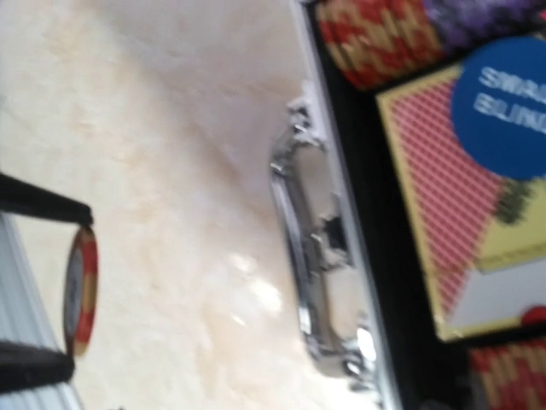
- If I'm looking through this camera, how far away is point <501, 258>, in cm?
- approximately 12.8 centimeters
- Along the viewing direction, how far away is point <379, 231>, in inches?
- approximately 5.8 inches
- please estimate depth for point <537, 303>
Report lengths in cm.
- approximately 12.0 centimeters
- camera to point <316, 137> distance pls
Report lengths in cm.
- approximately 16.7 centimeters
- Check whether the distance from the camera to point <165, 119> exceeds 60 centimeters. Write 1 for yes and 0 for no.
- 0
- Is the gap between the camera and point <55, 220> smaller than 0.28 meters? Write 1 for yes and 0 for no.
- 1
